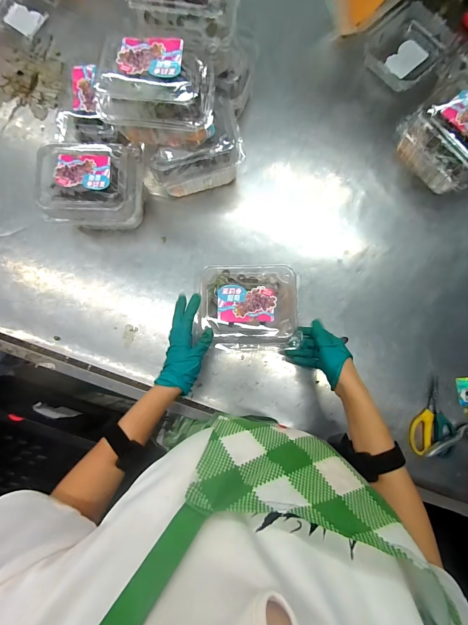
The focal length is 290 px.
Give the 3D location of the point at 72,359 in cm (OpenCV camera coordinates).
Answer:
(-31.4, 9.3, 57.0)

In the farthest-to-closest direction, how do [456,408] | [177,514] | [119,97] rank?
1. [456,408]
2. [119,97]
3. [177,514]

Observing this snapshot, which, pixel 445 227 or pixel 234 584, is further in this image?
pixel 445 227

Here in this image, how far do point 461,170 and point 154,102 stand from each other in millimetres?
555

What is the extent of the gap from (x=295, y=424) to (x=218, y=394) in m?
0.154

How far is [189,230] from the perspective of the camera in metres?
0.608

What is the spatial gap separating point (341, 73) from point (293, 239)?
42.2 centimetres

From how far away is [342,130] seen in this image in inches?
25.09

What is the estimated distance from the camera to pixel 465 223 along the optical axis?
1.956 ft

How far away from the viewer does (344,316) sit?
57.2 cm

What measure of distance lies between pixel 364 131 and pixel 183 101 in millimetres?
415

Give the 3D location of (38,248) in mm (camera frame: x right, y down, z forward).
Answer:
(-409, -133, 619)

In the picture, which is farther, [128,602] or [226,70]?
[226,70]

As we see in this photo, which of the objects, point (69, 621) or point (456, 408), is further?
point (456, 408)

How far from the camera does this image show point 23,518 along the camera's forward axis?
9.58 inches

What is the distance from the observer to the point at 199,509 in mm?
189

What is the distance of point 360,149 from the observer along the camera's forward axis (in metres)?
0.627

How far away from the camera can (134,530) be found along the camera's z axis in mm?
179

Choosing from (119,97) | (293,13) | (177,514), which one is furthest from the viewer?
(293,13)

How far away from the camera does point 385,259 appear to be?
23.17 inches

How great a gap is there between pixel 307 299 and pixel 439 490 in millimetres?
426

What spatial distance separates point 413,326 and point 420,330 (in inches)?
0.64

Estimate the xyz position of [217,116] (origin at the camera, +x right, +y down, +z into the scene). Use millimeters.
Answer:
(-29, -349, 527)
